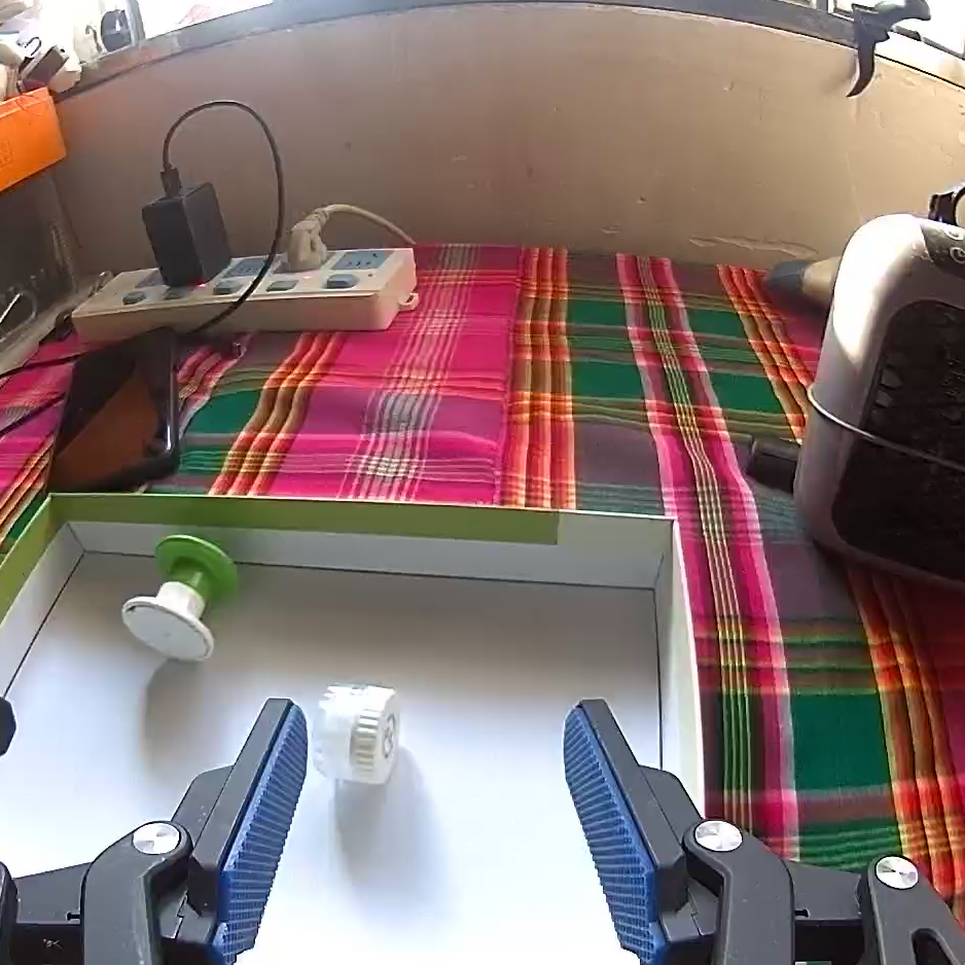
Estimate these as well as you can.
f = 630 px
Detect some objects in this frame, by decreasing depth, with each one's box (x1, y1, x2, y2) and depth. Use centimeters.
white plug: [285, 204, 415, 273], 37.2 cm
black power adapter: [142, 168, 231, 287], 35.5 cm
white power strip: [72, 248, 417, 344], 34.3 cm
black smartphone: [48, 329, 180, 492], 30.3 cm
green and white knob: [121, 535, 238, 662], 20.3 cm

